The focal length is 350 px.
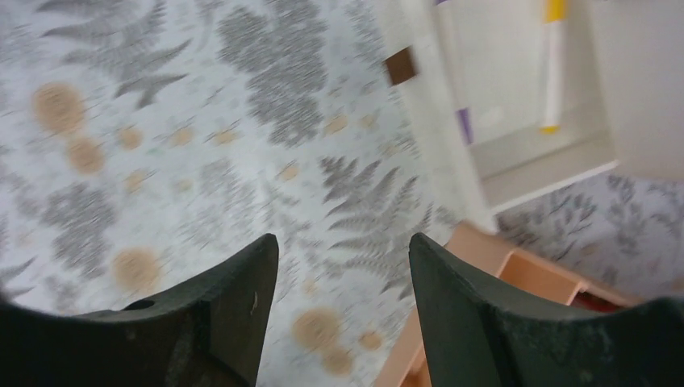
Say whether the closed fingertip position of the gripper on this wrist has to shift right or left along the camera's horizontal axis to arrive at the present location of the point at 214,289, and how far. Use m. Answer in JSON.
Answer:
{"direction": "left", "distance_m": 0.031}

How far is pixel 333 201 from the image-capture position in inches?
12.40

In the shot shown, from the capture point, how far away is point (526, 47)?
0.30 m

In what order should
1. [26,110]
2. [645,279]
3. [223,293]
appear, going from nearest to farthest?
1. [223,293]
2. [26,110]
3. [645,279]

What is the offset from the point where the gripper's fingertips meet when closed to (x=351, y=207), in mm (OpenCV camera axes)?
(6, -9, 168)

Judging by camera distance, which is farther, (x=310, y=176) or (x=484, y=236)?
(x=310, y=176)

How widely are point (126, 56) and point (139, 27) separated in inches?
1.00

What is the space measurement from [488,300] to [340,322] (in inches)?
11.04

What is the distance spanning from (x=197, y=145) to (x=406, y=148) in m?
0.18

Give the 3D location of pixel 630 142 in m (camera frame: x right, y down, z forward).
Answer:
(0.195, -0.038, 0.236)

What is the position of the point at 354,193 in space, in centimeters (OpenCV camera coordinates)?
(0.8, -0.3, 31.6)

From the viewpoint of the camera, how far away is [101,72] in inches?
10.95

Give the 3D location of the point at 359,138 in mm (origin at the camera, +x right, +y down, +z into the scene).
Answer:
(12, -52, 308)

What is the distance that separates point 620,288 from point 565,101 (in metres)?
0.21

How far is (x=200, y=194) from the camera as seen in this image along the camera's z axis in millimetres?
302

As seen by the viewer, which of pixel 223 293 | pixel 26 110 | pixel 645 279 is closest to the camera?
pixel 223 293

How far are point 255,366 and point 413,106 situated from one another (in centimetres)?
23.1

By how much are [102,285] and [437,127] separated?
0.31 meters

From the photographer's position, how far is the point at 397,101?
1.002 ft

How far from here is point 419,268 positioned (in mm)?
132

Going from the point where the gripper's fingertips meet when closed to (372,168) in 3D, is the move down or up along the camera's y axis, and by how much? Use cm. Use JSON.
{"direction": "up", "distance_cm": 4.5}

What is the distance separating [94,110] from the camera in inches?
11.12

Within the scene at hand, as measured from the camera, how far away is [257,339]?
0.12 metres

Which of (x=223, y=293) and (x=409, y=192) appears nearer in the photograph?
(x=223, y=293)

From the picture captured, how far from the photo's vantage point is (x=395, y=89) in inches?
11.95

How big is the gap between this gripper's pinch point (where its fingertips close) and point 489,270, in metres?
0.15

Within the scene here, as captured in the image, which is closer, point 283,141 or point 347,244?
point 283,141
